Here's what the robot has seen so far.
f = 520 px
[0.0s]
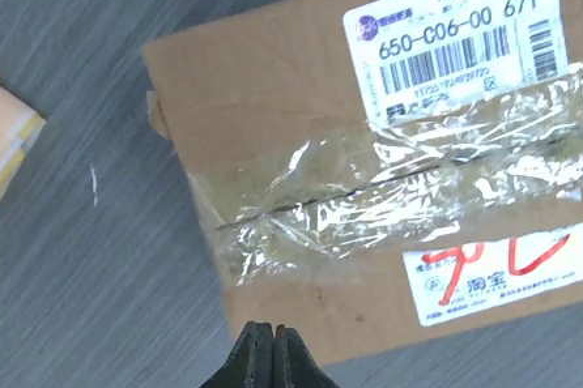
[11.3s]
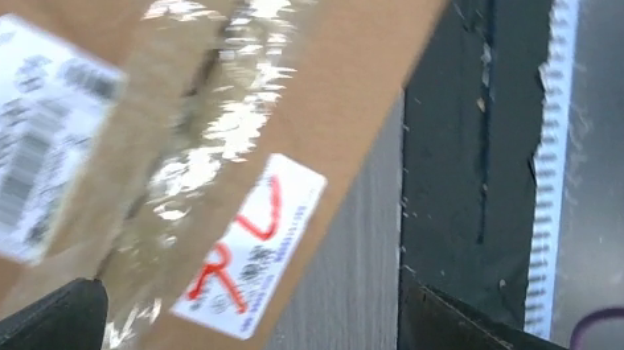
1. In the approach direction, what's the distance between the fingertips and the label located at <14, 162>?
About 0.055 metres.
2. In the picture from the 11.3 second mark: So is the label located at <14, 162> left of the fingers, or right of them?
Left.
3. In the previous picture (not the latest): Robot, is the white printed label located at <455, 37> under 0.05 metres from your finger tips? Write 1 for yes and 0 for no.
0
